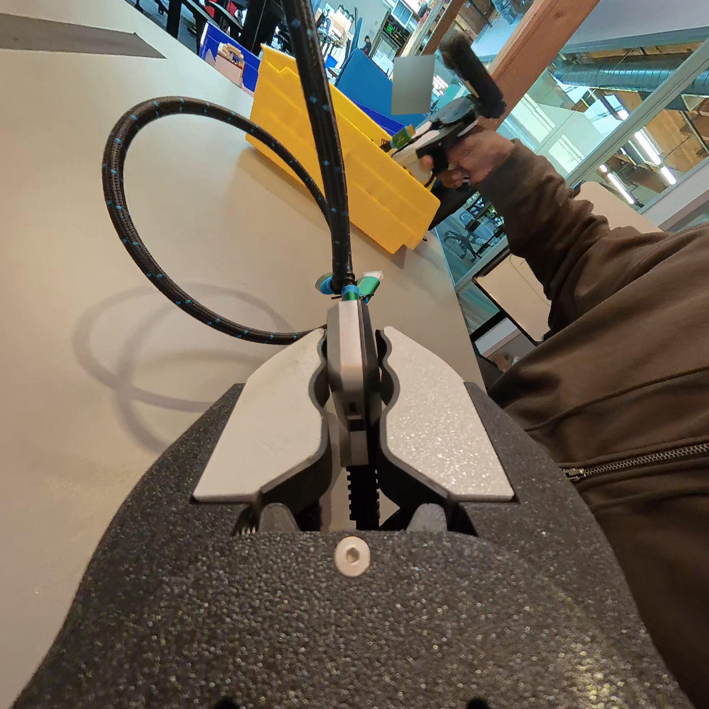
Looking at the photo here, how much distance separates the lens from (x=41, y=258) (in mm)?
166

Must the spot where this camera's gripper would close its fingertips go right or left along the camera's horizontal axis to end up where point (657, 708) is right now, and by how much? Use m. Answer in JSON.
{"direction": "right", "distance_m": 0.040}

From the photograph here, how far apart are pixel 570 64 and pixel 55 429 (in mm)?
5859

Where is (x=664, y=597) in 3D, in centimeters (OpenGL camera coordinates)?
(19.5, -15.3, -18.8)

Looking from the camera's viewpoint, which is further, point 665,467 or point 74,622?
point 665,467

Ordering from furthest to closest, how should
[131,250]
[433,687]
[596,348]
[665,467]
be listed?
[596,348] → [665,467] → [131,250] → [433,687]

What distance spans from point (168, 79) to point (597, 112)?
489.9cm

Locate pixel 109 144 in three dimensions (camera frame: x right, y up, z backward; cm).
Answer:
(-9.5, 8.2, -11.6)

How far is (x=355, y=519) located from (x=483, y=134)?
564mm

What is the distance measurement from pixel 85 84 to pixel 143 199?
172mm

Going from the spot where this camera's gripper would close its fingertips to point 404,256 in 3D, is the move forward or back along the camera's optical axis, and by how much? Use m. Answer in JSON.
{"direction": "forward", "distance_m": 0.365}

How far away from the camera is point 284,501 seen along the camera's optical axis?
0.068 m

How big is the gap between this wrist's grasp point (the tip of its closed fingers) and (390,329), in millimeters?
27

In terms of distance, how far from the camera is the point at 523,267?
734 mm

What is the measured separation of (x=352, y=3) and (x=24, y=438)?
6.806 m

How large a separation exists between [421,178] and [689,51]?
13.226ft

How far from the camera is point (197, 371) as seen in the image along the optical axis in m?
0.178

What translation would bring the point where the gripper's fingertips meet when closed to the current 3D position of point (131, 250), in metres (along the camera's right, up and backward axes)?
(-0.088, 0.032, 0.025)

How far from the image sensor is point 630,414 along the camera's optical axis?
24.4 cm

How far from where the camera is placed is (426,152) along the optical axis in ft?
1.493

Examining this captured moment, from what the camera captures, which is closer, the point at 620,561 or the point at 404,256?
the point at 620,561

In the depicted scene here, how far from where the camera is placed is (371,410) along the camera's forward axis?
0.109 meters

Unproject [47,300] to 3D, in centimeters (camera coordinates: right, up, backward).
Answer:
(-16.0, 2.8, -15.5)

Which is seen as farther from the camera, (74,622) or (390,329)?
(390,329)

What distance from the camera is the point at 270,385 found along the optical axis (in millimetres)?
93

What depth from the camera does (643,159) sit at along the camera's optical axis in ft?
9.833

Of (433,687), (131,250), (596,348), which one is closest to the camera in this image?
(433,687)
